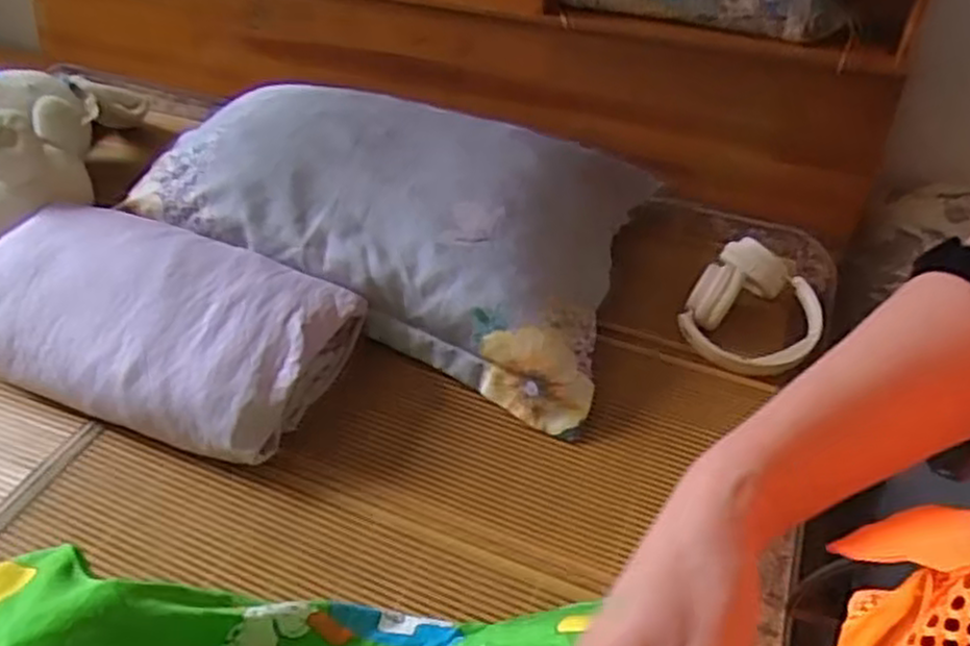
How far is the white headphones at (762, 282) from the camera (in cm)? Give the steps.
Opposite edges: (698, 279), (814, 349)
Physical size ≈ 17.3 cm
Apparent size = √((814 − 698)² + (349 − 279)²) = 135 px
Focal length ≈ 790 px
Distance from the camera = focal length × physical size ÷ apparent size = 790 × 17.3 ÷ 135 = 101.2 cm
